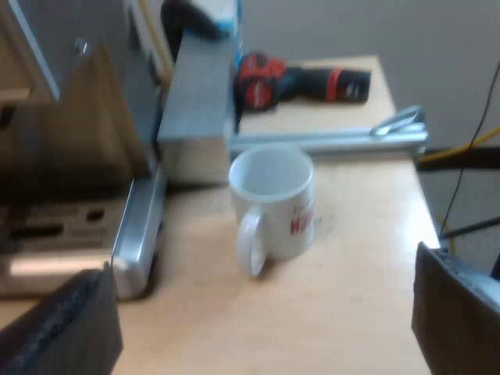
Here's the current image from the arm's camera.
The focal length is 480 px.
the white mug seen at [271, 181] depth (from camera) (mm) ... 504
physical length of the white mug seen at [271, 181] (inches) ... 4.5
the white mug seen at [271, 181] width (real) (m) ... 0.076
